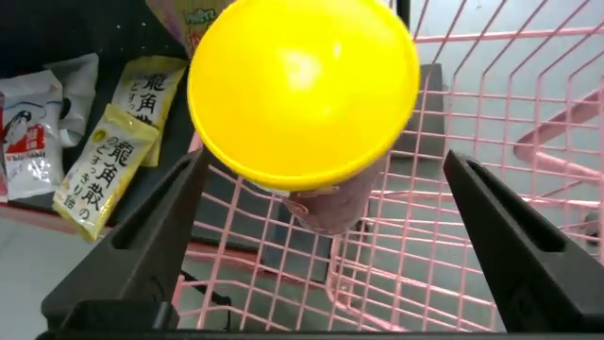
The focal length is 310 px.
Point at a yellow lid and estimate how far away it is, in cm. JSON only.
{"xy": [305, 72], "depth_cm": 8.7}
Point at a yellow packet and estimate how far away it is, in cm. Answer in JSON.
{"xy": [91, 190], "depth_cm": 47.4}
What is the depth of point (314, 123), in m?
0.08
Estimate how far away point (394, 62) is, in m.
0.09
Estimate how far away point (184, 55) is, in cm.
50.9
